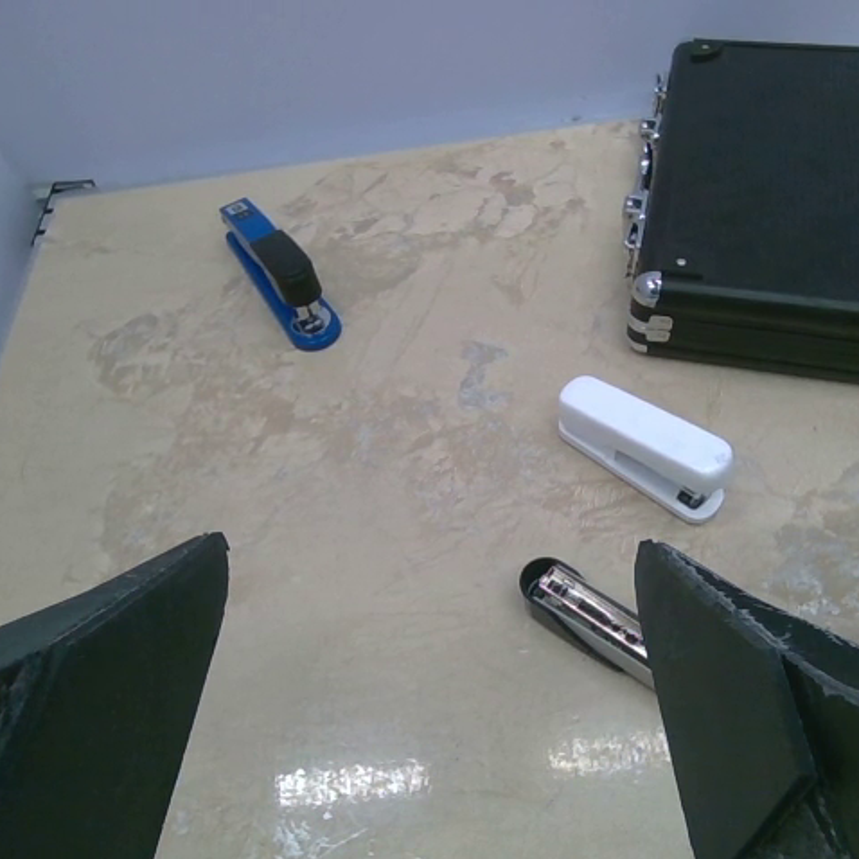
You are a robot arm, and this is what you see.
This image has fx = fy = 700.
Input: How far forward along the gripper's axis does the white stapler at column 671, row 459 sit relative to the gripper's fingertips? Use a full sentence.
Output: Ignoring sideways offset, the white stapler at column 671, row 459 is ahead of the fingertips along the gripper's axis by 6.0 inches.
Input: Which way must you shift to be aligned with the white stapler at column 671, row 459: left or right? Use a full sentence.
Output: To bring the tool in line with the white stapler at column 671, row 459, nudge it right.
